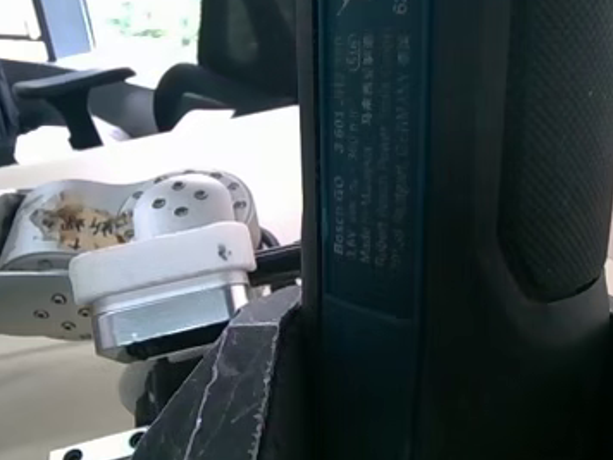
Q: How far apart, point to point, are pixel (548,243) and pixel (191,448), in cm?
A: ~3.9 centimeters
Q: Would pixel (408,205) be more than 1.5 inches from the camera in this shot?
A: Yes
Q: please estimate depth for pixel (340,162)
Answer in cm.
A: ~6.9 centimeters
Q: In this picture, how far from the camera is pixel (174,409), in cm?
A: ~6.8 centimeters
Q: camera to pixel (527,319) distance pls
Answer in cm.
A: ~6.5 centimeters
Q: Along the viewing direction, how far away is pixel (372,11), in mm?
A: ~63 millimeters
